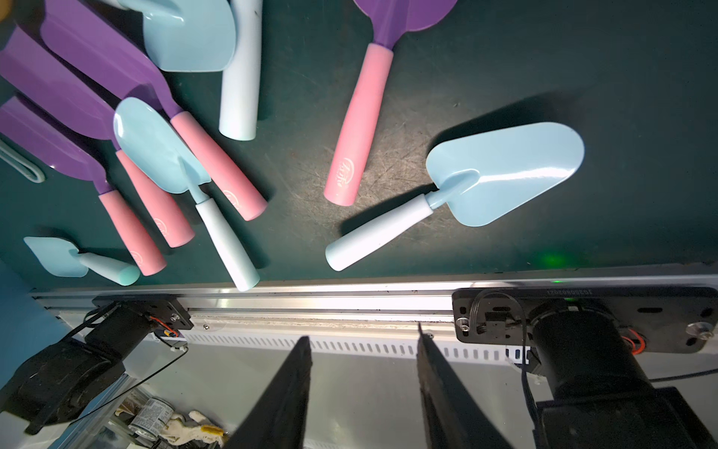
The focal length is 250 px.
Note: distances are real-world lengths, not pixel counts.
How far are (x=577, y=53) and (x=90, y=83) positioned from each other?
0.361 m

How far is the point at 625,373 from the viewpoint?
185mm

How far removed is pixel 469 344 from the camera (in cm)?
28.1

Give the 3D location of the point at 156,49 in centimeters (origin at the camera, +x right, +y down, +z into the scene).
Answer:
(-15.0, -11.2, 18.5)

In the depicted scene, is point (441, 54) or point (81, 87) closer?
point (441, 54)

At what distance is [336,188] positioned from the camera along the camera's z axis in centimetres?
18.7

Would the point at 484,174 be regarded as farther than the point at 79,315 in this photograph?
No

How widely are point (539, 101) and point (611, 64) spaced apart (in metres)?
0.037

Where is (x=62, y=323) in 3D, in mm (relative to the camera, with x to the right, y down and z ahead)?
(-617, 216, 524)

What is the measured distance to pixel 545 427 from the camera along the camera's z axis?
170 millimetres

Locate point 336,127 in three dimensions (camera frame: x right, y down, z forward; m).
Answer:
(-0.018, -0.063, 0.198)

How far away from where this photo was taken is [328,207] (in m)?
0.239

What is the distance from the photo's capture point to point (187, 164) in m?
0.238

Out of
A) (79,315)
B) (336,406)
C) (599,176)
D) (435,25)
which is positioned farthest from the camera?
(79,315)

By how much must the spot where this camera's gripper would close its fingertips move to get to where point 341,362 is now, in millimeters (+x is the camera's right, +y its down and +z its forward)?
(-26, 154, 275)

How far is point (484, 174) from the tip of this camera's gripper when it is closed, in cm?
14.4

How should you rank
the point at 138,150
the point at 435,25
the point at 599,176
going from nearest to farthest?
the point at 435,25
the point at 599,176
the point at 138,150

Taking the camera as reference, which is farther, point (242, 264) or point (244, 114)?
point (242, 264)

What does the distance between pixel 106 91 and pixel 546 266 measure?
0.412 meters

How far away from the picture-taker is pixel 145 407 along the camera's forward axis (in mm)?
683

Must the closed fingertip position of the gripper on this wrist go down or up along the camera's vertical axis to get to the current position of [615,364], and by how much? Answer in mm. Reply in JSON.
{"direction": "down", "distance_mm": 58}

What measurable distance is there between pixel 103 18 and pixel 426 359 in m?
0.280

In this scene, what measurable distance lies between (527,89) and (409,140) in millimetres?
79

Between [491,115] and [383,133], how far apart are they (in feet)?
0.245

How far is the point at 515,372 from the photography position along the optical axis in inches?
11.62

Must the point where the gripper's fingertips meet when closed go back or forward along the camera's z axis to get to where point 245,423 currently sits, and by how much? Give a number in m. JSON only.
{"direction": "back", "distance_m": 0.036}

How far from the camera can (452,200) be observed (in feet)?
0.653
